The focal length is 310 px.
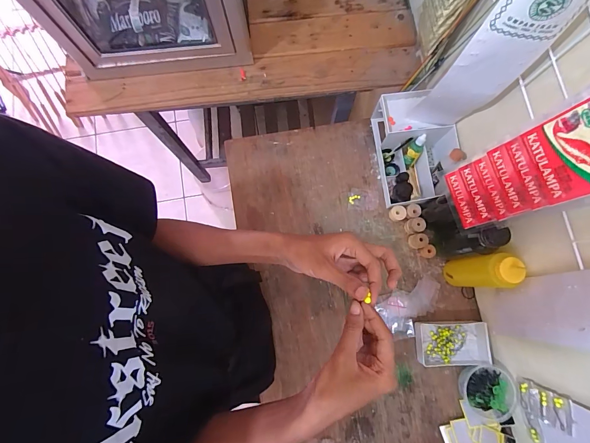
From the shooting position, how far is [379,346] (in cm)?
33.8

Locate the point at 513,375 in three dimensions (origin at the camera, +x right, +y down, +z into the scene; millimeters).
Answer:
(410, 288, 586)

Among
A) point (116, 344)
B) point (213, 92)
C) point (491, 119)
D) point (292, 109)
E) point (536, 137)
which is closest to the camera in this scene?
point (116, 344)

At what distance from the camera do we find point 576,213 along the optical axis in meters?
0.418

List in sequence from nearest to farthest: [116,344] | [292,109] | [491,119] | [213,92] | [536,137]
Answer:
1. [116,344]
2. [536,137]
3. [491,119]
4. [213,92]
5. [292,109]

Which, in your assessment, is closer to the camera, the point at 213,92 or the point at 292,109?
the point at 213,92

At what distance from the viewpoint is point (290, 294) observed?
2.262 feet

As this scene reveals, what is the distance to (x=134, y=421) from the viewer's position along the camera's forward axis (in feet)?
0.924

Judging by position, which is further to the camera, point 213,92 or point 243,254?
point 213,92

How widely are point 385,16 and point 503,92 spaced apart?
361 millimetres

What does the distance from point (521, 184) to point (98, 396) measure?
53.8cm

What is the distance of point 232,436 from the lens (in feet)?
1.162

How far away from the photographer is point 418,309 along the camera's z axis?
67.1cm

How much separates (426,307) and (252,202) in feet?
1.472

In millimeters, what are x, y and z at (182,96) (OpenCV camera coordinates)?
(-245, -272, 681)

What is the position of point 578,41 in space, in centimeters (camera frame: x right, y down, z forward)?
(34.4, -21.8, 37.9)

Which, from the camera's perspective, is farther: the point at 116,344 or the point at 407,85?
the point at 407,85

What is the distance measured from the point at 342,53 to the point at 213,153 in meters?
0.631

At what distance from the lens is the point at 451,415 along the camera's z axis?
637 millimetres

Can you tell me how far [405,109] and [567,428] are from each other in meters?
0.620

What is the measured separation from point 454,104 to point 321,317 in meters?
0.490

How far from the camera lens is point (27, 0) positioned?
511mm

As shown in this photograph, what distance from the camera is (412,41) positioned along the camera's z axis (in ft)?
2.318
